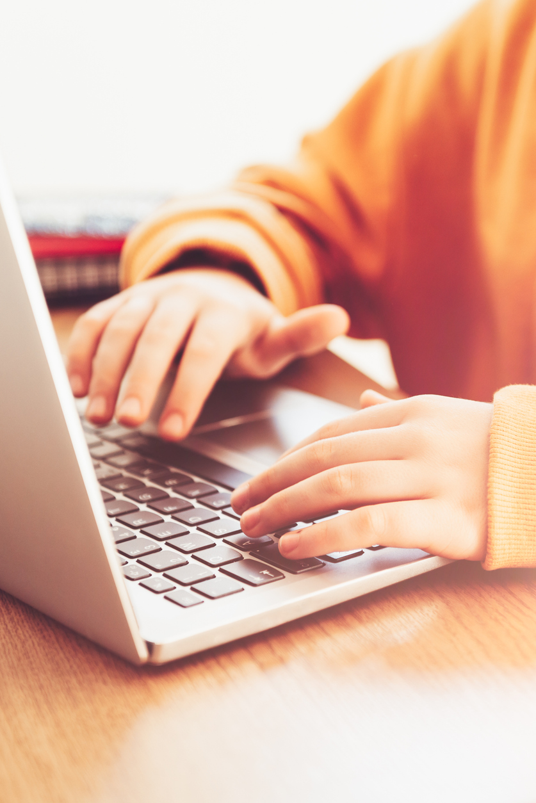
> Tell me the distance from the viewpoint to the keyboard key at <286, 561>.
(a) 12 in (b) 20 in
(b) 20 in
